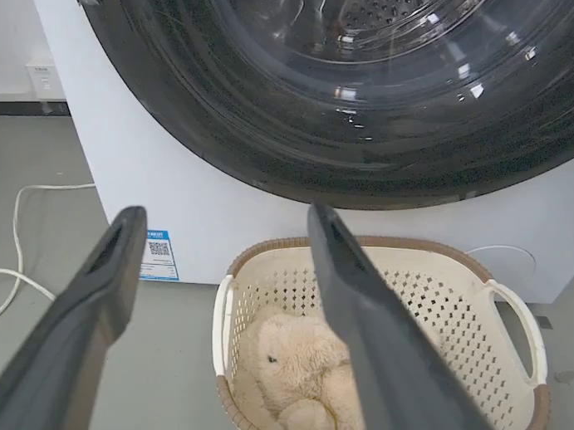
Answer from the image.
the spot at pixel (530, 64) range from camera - 13.6 in.
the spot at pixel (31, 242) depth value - 27.1 in.
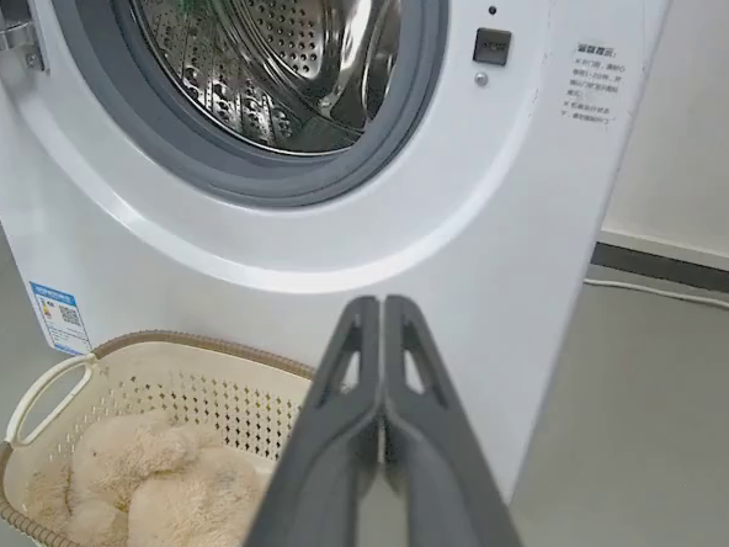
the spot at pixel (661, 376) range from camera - 32.5 in.
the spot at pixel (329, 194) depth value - 19.9 in.
